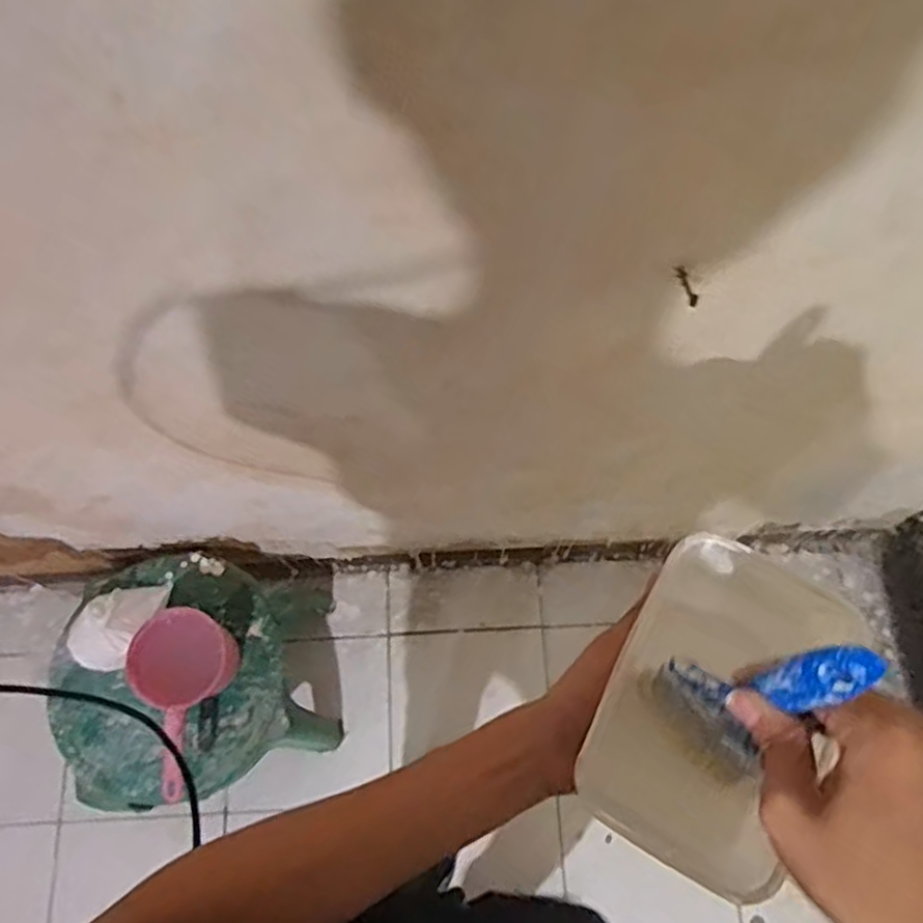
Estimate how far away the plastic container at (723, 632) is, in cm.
43.3
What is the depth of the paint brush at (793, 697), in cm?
35.7
